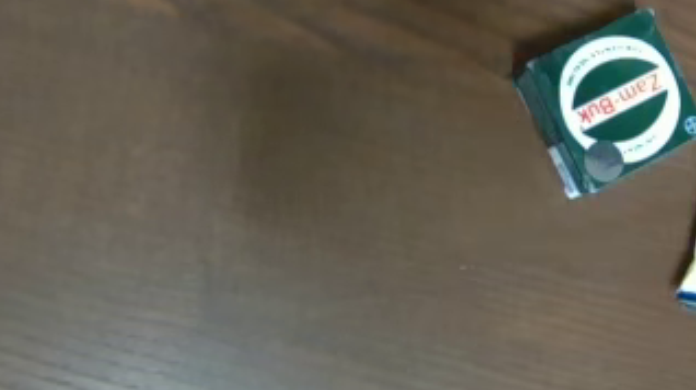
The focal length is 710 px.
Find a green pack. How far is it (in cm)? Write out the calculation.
Position in the image: (607, 95)
Opposite edges: (543, 136), (677, 70)
Apparent size = sqrt((677 - 543)^2 + (136 - 70)^2) = 149 px
Real size ≈ 6.3 cm
Distance = focal length * real size / apparent size = 710 * 6.3 / 149 = 30.0 cm
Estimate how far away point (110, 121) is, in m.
0.304
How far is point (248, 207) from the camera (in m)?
0.308
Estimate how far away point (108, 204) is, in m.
0.302
